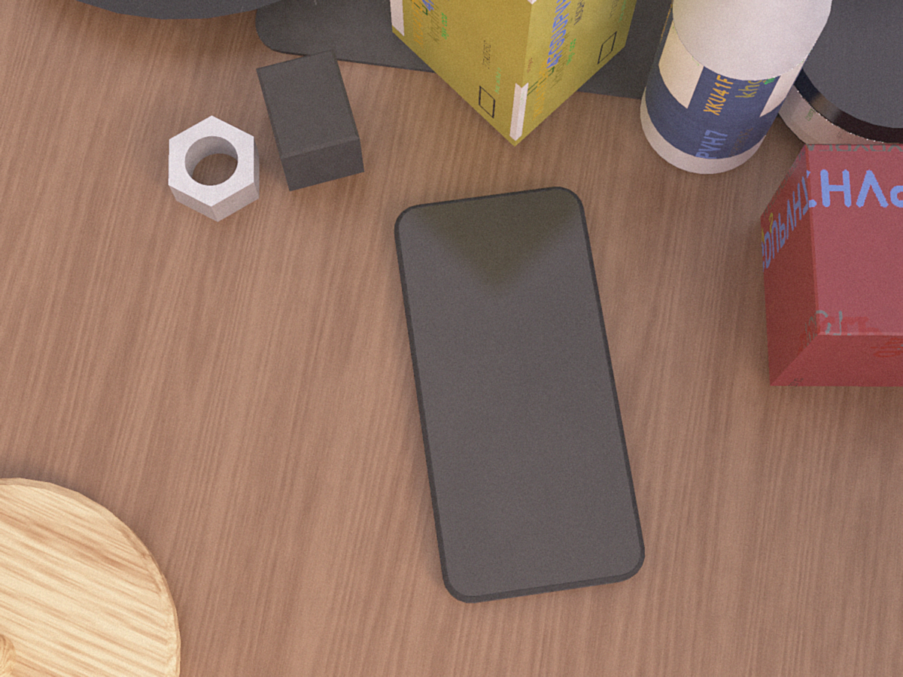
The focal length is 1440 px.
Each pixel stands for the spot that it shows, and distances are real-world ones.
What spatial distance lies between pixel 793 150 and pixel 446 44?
0.144 m

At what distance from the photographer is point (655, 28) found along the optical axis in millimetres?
577

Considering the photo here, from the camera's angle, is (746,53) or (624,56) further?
(624,56)

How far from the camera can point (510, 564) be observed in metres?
0.513

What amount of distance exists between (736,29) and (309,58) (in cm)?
16.3

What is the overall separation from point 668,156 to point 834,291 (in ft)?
0.356

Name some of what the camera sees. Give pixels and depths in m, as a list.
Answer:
- nut [203, 146]: 0.554 m

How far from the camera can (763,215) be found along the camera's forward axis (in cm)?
55.2

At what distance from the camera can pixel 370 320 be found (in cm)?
54.6

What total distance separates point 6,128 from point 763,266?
0.986 ft

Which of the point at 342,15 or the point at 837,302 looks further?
the point at 342,15

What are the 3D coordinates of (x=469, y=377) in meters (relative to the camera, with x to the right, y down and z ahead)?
(0.007, 0.014, 0.531)

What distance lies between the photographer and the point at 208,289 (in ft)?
1.799

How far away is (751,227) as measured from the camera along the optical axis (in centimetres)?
55.7

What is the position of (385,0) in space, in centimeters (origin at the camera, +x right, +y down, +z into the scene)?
(-2.7, -13.6, 57.9)

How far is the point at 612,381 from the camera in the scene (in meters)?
0.532

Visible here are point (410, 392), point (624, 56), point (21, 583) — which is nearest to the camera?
point (21, 583)

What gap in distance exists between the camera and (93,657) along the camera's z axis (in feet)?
1.634
